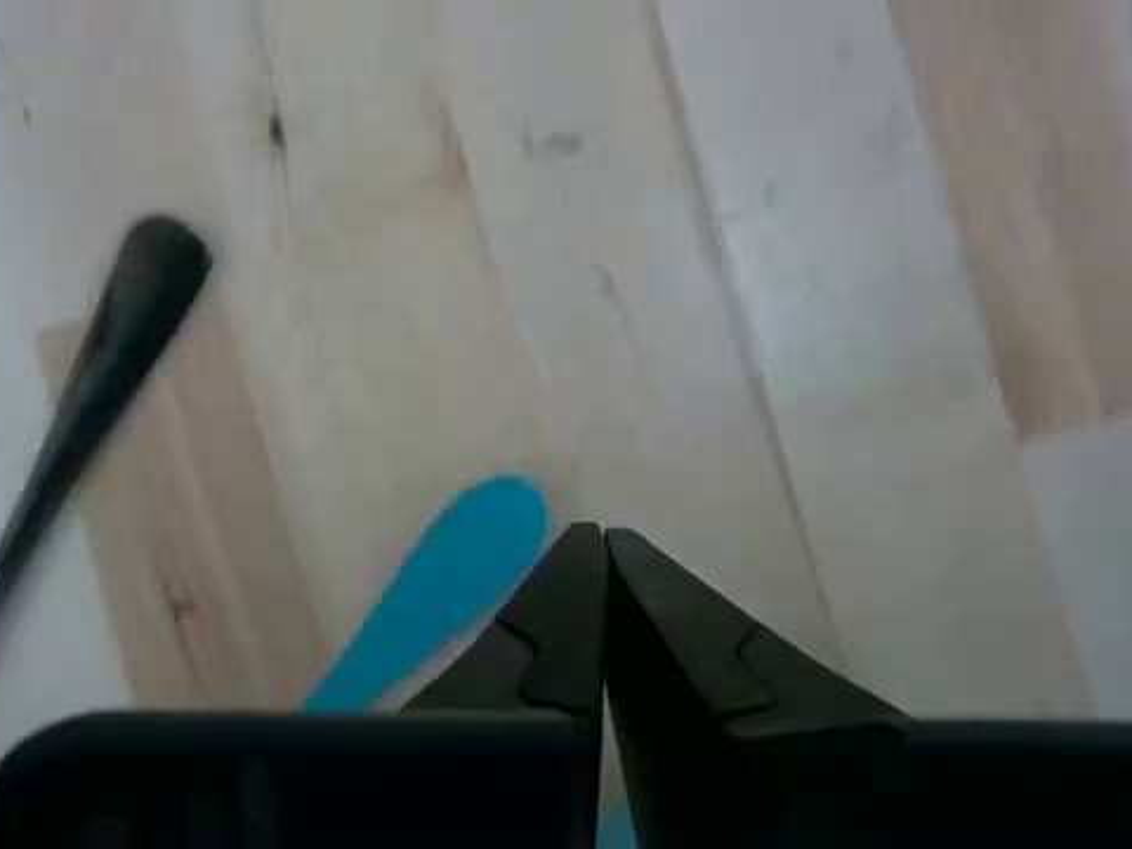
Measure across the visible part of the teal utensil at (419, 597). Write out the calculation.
Actual span ≈ 1.6 cm
Opposite edges: (396, 574), (455, 633)
Span in pixels = sqrt((455 - 396)^2 + (633 - 574)^2) = 83 px
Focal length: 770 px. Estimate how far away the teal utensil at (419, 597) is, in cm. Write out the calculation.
Depth = focal length * actual span / span in pixels = 770 * 1.6 / 83 = 14.8 cm
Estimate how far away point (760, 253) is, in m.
0.15
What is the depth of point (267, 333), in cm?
14.9
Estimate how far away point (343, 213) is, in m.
0.15
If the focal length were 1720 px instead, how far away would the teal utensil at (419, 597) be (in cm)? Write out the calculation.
Depth = focal length * actual span / span in pixels = 1720 * 1.6 / 83 = 33.2 cm
